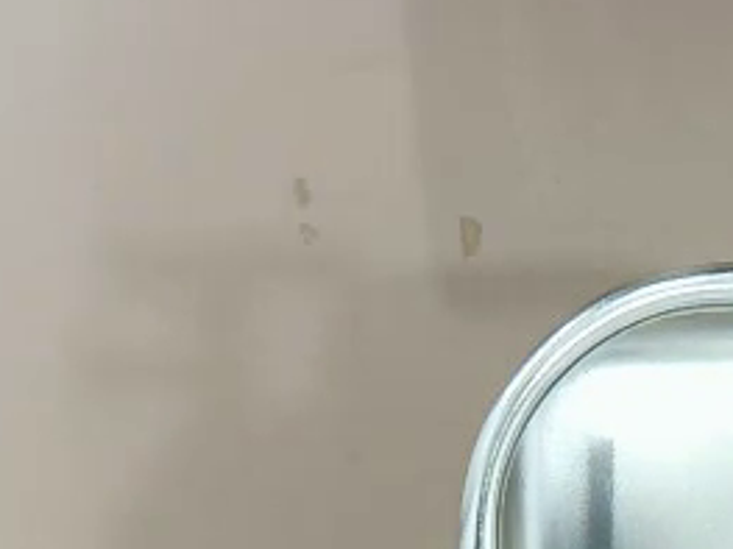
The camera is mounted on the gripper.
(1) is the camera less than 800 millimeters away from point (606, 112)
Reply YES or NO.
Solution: YES.
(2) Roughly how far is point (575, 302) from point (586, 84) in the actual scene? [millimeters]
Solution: 75 millimeters.
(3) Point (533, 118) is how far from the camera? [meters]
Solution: 0.337 meters.
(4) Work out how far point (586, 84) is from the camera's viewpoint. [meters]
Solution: 0.336 meters.
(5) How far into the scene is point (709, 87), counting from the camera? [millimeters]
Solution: 332 millimeters.
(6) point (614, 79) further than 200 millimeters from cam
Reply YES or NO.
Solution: YES.
